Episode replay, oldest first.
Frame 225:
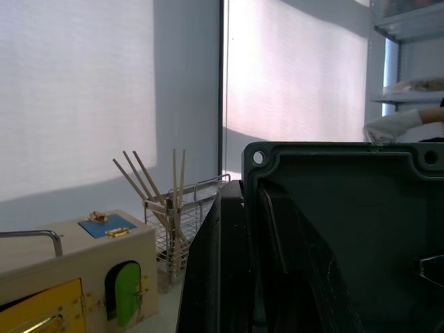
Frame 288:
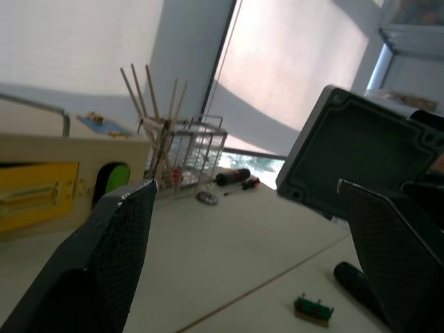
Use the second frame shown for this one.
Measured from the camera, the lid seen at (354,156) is 0.135m away.
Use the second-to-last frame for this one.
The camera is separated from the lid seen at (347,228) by 0.103m.
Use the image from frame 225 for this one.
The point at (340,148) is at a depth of 0.095m.
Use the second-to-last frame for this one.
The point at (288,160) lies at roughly 0.097m from the camera.
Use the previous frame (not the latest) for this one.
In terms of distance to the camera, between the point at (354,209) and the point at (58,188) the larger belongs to the point at (58,188).
